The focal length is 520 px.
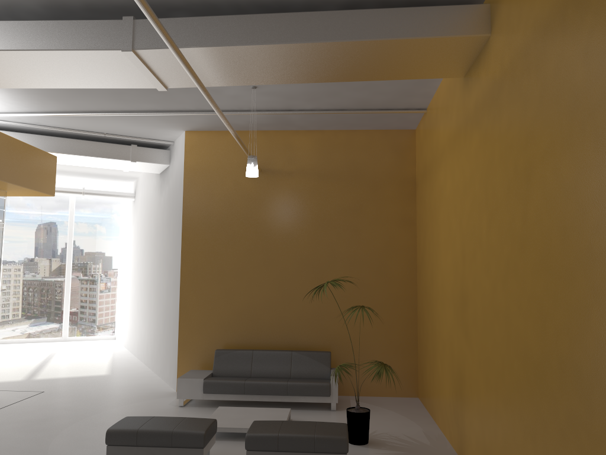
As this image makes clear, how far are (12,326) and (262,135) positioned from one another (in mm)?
10410

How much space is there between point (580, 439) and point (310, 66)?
12.9 ft

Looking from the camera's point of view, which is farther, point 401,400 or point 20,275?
point 20,275

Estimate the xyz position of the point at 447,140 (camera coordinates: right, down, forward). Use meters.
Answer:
(1.78, -1.07, 6.48)

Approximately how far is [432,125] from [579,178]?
4.65 m

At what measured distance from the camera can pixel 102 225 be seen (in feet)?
53.0

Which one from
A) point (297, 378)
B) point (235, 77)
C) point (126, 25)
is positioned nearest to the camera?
point (126, 25)

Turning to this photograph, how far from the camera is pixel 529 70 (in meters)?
3.72

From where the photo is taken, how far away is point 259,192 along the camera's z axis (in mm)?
9104

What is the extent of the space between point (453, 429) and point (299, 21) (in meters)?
4.73

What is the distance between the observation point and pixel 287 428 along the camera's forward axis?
529 cm

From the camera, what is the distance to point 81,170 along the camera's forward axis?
42.2ft

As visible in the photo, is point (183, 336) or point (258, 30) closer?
point (258, 30)

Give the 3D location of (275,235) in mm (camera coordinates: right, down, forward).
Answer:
(-473, 137, 9018)

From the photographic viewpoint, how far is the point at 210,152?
363 inches

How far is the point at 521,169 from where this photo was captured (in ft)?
12.7

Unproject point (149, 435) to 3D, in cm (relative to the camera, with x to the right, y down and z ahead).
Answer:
(-152, 206, 519)

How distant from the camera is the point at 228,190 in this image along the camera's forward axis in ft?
30.0

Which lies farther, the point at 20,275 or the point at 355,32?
the point at 20,275

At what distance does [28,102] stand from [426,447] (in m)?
7.30

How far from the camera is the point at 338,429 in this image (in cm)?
531

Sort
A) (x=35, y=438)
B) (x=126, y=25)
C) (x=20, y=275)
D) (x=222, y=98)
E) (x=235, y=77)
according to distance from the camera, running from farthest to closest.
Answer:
1. (x=20, y=275)
2. (x=222, y=98)
3. (x=35, y=438)
4. (x=235, y=77)
5. (x=126, y=25)

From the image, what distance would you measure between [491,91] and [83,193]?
37.7ft
